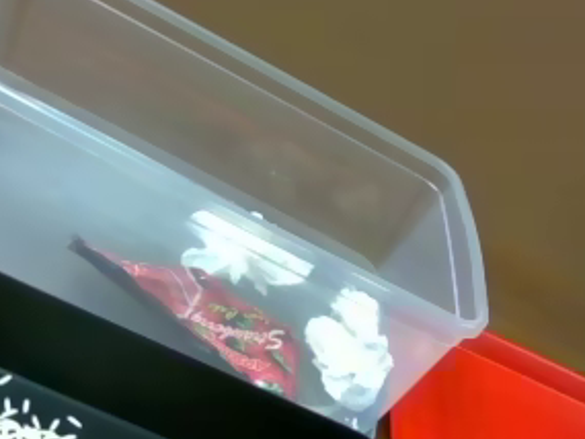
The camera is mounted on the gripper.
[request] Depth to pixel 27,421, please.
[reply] 0.269 metres
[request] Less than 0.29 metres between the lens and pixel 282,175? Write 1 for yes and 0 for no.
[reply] 0
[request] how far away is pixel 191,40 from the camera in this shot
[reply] 0.418 metres
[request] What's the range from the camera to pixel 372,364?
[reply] 0.307 metres
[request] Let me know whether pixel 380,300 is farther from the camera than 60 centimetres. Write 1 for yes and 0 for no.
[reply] 0
